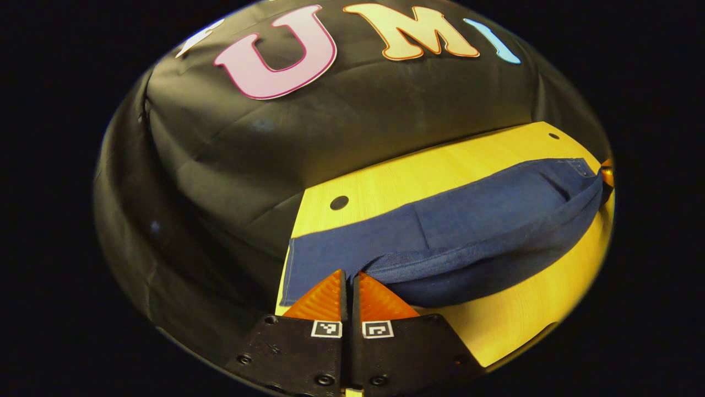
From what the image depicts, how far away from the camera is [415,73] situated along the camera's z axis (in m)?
0.26

